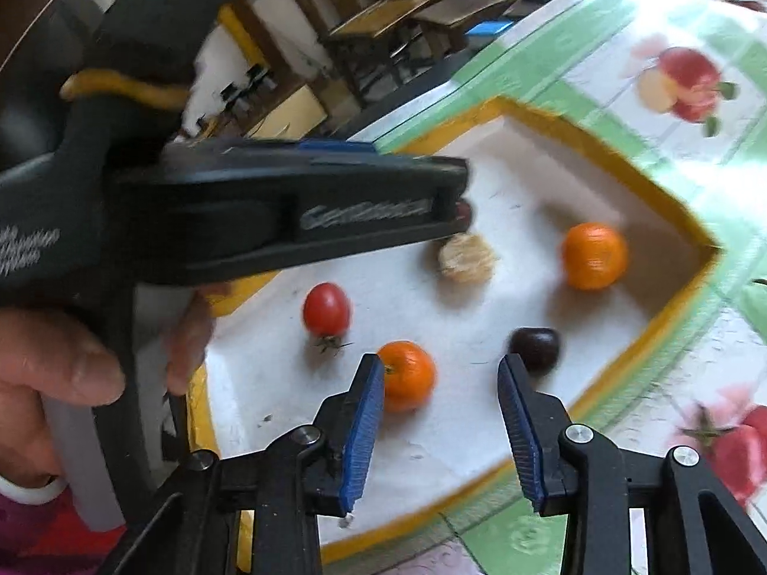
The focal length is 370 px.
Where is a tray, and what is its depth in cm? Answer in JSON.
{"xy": [657, 197], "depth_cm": 16.0}
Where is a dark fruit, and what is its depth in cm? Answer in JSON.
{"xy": [535, 349], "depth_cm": 16.6}
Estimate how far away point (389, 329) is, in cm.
21.6
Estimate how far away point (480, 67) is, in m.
0.286
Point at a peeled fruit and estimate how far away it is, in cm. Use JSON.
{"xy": [467, 257], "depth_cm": 20.5}
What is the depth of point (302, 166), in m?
0.061
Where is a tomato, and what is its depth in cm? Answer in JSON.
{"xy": [326, 307], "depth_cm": 20.7}
